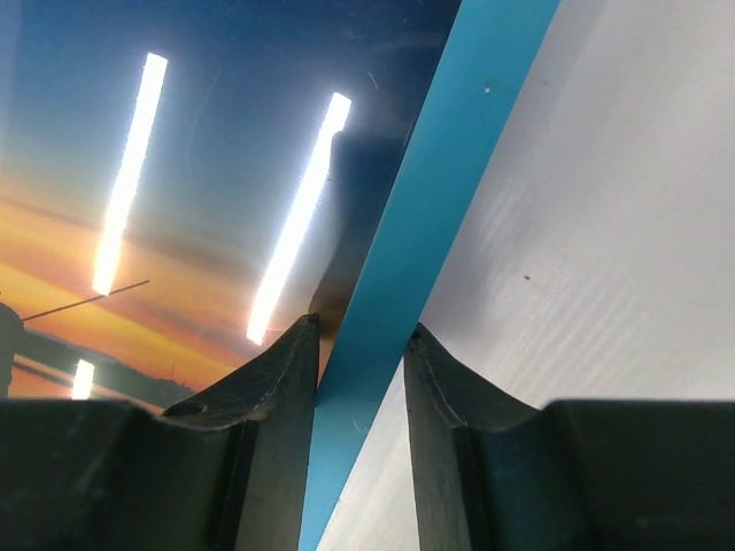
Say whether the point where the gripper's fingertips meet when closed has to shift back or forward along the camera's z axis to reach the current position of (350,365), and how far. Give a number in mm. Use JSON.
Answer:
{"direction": "back", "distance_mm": 21}

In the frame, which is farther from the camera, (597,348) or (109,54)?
(597,348)

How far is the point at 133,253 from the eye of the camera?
0.15 metres

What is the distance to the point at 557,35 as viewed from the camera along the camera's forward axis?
11.5cm

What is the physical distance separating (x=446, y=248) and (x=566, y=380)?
2.89 inches

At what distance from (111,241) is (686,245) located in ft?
0.59

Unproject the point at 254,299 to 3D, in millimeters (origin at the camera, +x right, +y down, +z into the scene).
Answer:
(-39, 8, 152)

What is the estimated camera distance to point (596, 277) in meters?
0.14

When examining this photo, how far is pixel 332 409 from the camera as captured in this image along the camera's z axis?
13.3cm

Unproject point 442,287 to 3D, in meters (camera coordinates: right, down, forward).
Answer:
(0.024, 0.004, 0.144)

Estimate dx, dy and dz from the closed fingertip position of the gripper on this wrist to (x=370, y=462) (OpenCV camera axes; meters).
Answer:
(0.003, 0.055, 0.025)

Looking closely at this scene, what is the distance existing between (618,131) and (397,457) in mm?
133

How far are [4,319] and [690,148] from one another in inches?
9.16

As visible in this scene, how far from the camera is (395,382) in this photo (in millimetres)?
160

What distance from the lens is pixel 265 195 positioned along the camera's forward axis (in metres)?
0.14

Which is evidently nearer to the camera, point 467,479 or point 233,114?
point 467,479

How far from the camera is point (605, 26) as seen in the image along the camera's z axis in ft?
0.37

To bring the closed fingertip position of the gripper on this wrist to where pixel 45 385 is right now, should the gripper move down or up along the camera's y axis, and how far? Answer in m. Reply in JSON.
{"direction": "down", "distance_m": 0.025}

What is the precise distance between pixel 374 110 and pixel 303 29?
28mm

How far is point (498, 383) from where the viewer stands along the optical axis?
156mm

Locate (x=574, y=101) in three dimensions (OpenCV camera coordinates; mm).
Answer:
(56, -47, 121)

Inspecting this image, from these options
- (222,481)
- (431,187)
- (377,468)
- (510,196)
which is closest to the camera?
(222,481)

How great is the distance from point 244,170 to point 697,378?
6.36 inches

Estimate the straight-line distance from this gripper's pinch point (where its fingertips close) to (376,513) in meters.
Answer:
0.09

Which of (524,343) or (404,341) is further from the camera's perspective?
(524,343)

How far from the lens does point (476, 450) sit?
0.06 m

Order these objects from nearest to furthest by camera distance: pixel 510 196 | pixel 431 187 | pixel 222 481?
pixel 222 481
pixel 431 187
pixel 510 196
